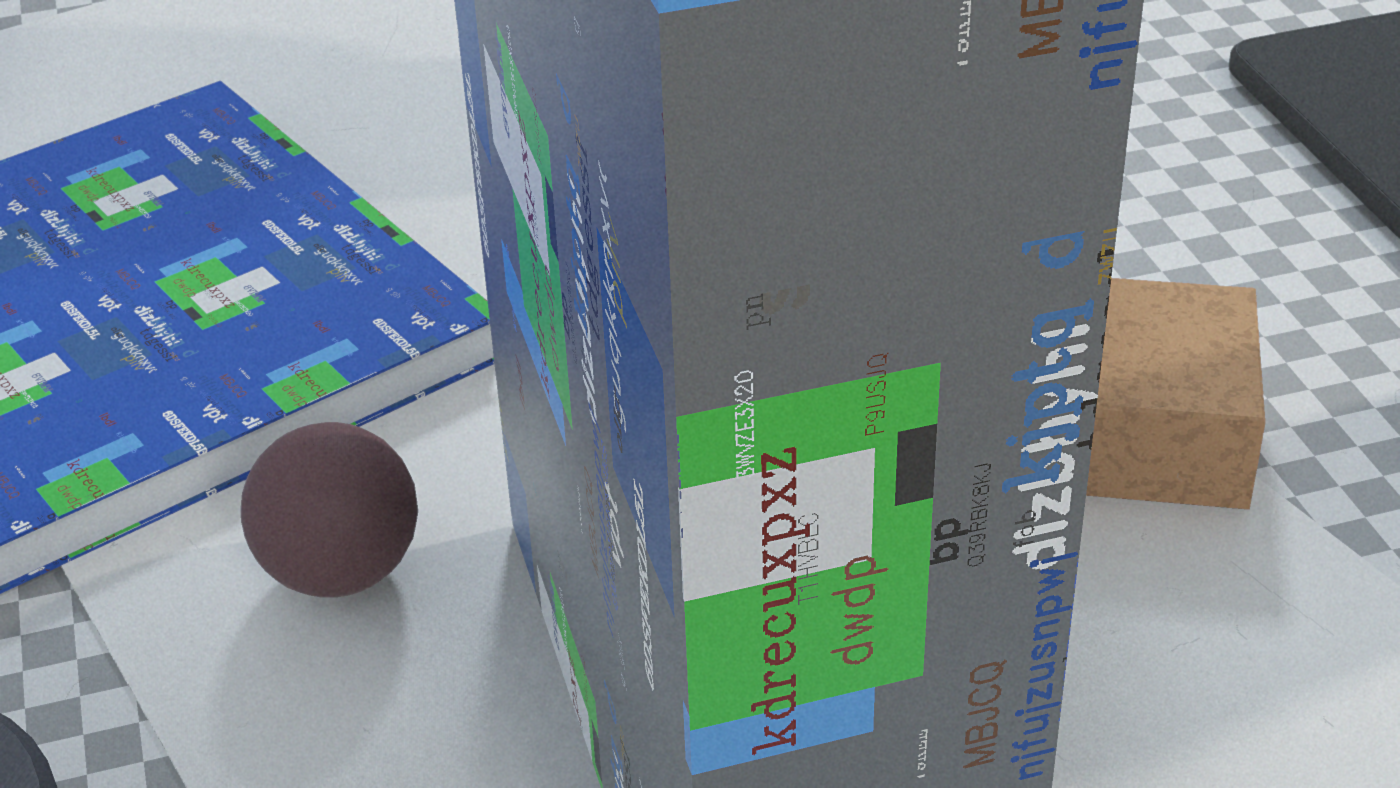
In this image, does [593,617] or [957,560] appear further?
[593,617]

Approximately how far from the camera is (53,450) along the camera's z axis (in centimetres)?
50.5

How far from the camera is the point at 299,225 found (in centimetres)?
57.9

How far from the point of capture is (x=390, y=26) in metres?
0.697

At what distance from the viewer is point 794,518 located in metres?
0.295

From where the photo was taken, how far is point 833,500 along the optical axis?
295 mm

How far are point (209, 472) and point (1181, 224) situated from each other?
279 mm

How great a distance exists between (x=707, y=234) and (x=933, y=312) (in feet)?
0.120

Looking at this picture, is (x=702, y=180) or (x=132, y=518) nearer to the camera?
(x=702, y=180)

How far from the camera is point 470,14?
0.394 metres

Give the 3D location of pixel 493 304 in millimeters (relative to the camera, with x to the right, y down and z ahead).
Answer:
(-44, -19, 449)

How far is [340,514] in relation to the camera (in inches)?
17.99

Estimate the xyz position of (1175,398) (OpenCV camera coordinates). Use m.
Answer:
(0.111, 0.001, 0.486)

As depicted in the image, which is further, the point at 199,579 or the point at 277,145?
the point at 277,145

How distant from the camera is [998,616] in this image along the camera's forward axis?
0.320m

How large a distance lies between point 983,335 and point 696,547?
50 millimetres

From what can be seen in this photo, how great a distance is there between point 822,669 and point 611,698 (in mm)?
85
